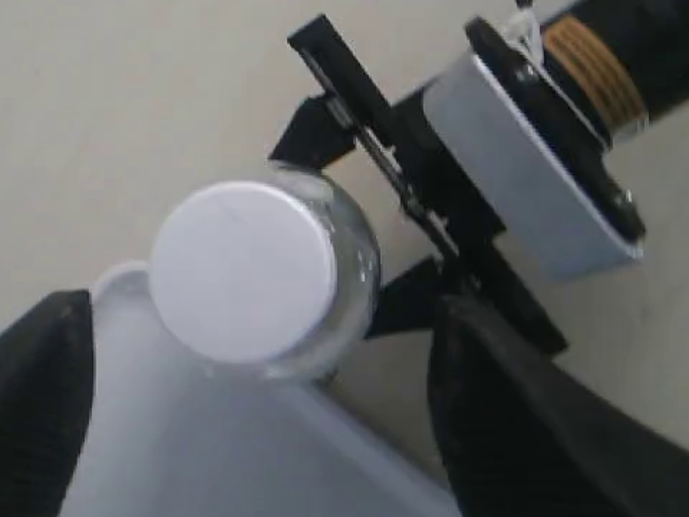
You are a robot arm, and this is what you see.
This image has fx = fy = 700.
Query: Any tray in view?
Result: Yes
